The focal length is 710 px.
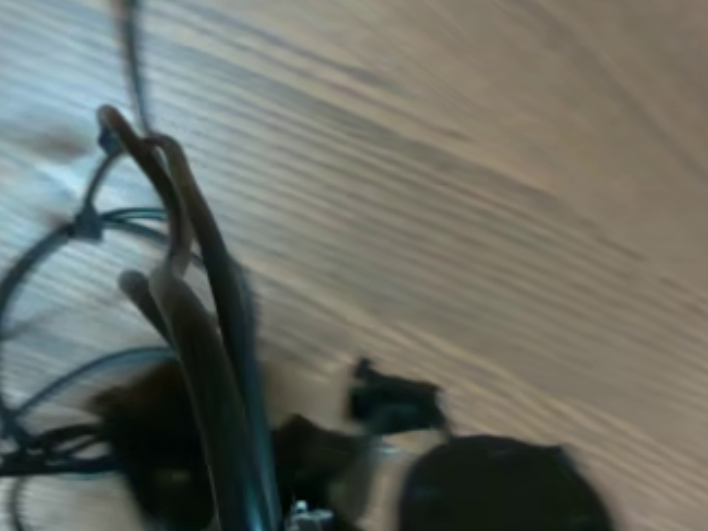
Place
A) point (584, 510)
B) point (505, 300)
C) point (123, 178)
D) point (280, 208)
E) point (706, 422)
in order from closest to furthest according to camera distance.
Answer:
point (584, 510)
point (123, 178)
point (280, 208)
point (505, 300)
point (706, 422)

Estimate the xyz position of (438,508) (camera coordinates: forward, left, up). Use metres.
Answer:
(0.187, -0.022, -0.064)

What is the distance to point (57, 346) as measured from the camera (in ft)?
1.042

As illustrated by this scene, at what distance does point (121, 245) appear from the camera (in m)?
0.330

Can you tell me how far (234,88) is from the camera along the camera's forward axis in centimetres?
35.6

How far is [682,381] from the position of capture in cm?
60.4

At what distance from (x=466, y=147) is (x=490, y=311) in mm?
107

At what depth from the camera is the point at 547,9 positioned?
1.550 ft

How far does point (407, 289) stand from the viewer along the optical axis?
432 millimetres

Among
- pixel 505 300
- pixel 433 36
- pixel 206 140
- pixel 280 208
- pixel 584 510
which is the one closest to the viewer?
pixel 584 510

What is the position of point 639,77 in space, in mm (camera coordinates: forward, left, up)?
(529, -199, 132)

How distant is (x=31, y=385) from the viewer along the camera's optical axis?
0.313 metres

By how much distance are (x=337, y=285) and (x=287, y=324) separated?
1.48 inches

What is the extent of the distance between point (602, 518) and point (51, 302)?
0.244 m

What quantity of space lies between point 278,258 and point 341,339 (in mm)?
64

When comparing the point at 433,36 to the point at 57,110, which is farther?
the point at 433,36

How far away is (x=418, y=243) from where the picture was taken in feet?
1.419

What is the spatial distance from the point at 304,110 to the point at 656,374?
373mm

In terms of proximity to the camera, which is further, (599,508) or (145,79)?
(145,79)

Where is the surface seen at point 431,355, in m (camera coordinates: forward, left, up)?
(0.448, -0.047, -0.056)

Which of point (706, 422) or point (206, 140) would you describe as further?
point (706, 422)

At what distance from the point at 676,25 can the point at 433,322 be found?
29.4 centimetres

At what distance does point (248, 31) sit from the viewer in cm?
35.7
